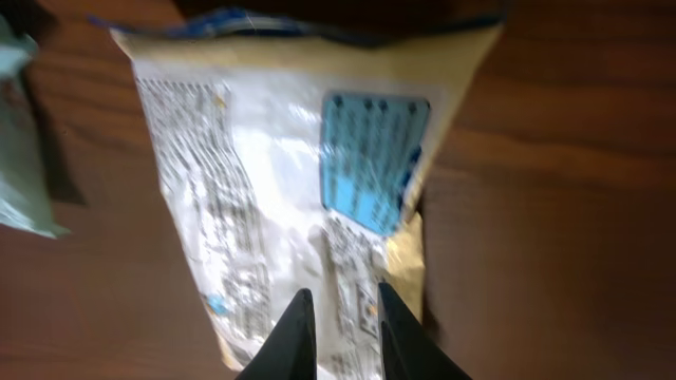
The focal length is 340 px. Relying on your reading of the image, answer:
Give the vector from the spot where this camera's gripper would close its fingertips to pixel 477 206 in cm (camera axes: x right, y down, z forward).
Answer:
(7.3, -2.6, 7.9)

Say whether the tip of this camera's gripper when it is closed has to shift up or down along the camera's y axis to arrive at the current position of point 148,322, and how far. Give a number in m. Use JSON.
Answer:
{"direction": "down", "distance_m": 0.059}

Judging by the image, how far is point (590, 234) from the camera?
0.569 feet

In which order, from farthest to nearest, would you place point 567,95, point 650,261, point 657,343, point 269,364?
point 657,343, point 650,261, point 567,95, point 269,364

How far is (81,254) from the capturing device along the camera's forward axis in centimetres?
21.8

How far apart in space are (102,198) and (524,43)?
9.07 inches

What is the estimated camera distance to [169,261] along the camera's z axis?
0.21 meters

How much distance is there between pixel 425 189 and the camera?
173 millimetres

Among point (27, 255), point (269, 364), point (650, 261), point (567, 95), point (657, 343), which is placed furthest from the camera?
point (27, 255)

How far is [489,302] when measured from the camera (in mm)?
198

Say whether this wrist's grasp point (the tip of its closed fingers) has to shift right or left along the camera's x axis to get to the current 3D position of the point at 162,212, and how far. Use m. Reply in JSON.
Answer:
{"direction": "left", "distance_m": 0.099}

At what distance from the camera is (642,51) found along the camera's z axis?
13.8 centimetres

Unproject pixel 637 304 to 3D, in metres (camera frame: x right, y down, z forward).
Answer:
(0.167, 0.064, 0.188)

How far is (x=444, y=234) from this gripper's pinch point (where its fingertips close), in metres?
0.11

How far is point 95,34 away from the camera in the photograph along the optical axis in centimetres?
15.8

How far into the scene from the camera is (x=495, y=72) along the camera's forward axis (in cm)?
14.7

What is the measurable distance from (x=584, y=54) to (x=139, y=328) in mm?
305

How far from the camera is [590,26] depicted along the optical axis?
13.6 centimetres

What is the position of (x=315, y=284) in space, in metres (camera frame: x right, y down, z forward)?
(-0.010, 0.047, 0.169)

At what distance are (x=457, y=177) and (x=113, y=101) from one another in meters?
0.18

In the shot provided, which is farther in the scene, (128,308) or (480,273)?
(128,308)

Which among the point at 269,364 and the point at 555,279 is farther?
the point at 555,279

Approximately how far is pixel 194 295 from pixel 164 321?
0.04 meters

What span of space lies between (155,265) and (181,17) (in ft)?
0.48

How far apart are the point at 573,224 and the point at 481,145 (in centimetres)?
6.6

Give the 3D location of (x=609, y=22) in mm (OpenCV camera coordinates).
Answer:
(109, -66, 135)

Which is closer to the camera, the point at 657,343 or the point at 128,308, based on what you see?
the point at 657,343
